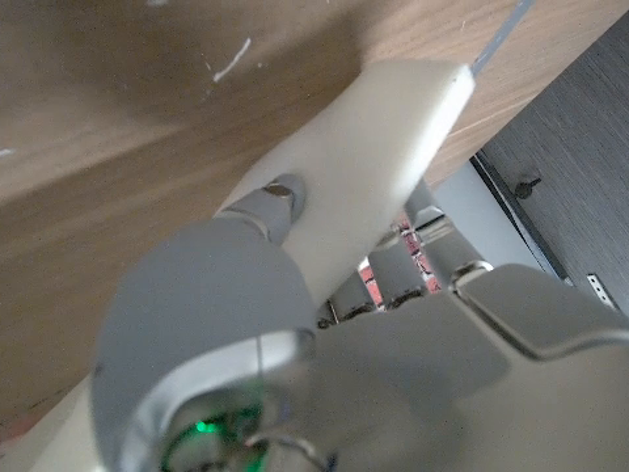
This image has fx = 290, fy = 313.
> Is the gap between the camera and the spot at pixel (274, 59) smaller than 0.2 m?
Yep
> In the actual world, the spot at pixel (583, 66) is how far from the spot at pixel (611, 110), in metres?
Best guess: 0.196 m.
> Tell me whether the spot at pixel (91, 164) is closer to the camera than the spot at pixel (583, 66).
Yep
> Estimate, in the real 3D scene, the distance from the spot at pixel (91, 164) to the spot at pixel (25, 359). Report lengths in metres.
0.234 m
